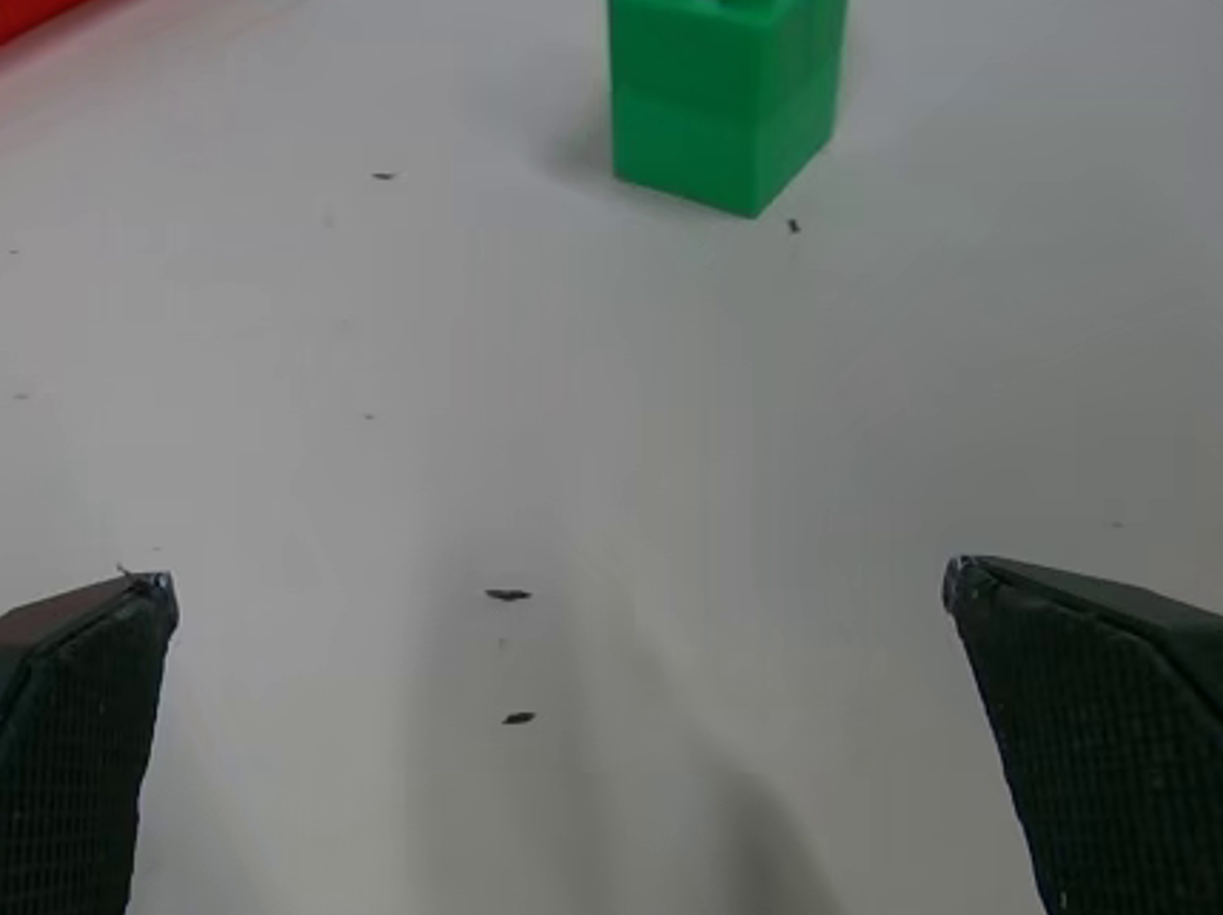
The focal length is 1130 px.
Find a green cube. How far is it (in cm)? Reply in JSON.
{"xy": [728, 18], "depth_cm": 18.1}
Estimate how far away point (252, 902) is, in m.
0.134
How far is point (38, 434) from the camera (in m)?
0.194
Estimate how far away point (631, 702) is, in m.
0.145
